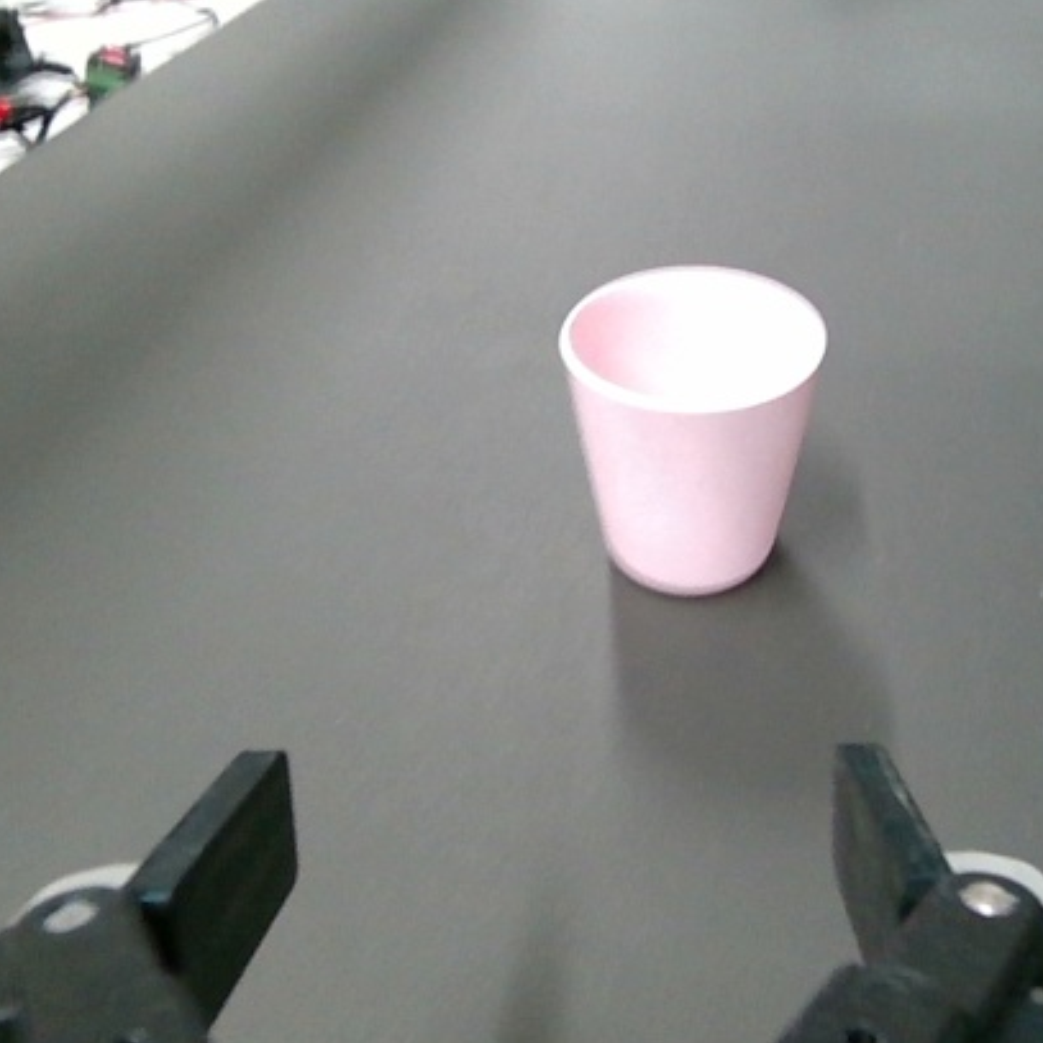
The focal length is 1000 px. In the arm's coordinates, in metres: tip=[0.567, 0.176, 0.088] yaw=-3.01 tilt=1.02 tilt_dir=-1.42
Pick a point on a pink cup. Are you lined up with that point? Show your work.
Pink cup: at (693, 362)
Where the gripper would land if lowered straight down: (601, 1038)
Gap right in the picture ~ 0.031 m
Gap up in the picture ~ 0.180 m
Picture right, in the arm's axes = (cos(yaw), sin(yaw)) = (cos(-3.01), sin(-3.01)) = (-0.991, -0.131)
Picture up, in the arm's axes = (-sin(yaw), cos(yaw)) = (0.131, -0.991)
Move = gap right * picture right + gap up * picture up = 0.031 * (-0.991, -0.131) + 0.180 * (0.131, -0.991) = (-0.007, -0.182) m
New position = tip + move = (0.567, 0.176) + (-0.007, -0.182) = (0.560, -0.006) m
Distance to move = sqrt((-0.007)**2 + (-0.182)**2) = 0.182 m
Lined up (within 0.02 m)? 0.182 >= 0.02, so no
